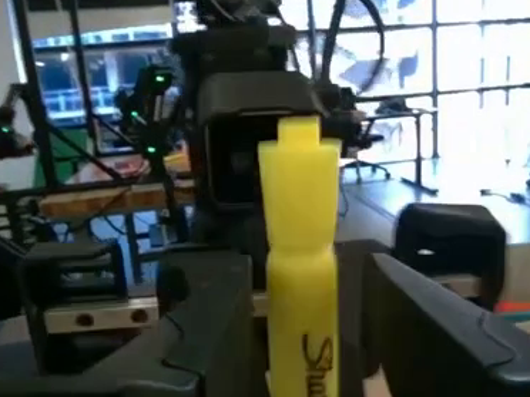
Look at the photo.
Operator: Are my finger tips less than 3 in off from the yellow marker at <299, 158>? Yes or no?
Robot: yes
